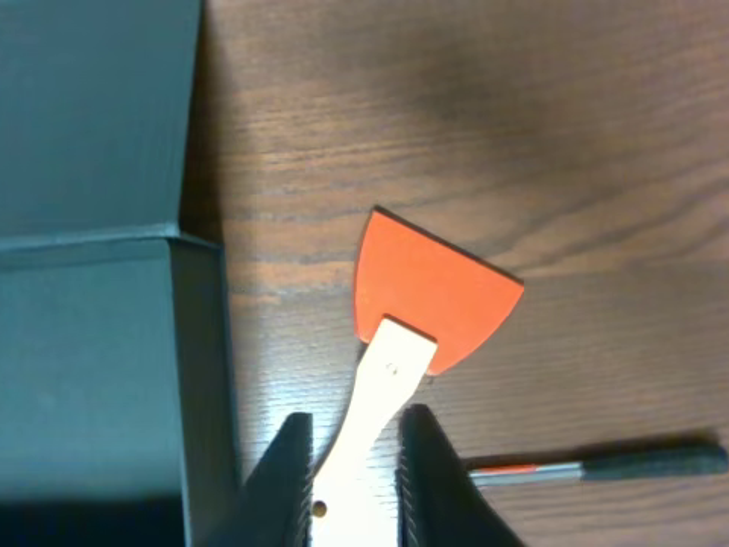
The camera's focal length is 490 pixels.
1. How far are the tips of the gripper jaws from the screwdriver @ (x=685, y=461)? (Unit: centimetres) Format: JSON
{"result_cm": 28.2}
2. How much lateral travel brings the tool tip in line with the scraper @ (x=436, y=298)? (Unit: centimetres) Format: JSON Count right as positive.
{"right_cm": 6.3}
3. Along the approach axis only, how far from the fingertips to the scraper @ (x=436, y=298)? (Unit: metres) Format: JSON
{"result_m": 0.180}
